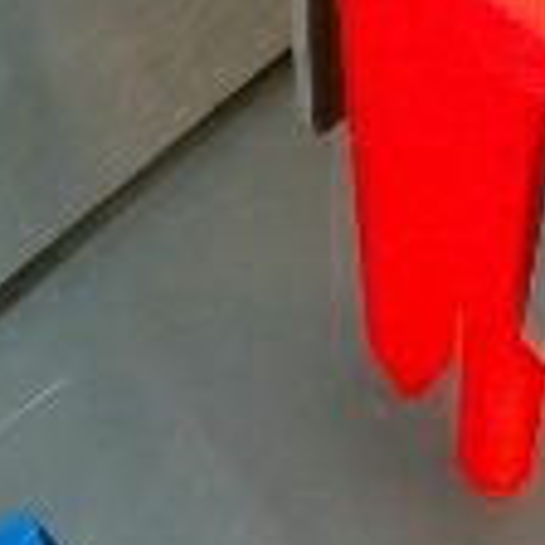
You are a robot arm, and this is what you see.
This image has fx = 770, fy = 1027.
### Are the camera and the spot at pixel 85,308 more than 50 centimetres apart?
no

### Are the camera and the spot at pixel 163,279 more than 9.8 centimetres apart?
yes

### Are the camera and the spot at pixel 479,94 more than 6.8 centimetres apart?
yes

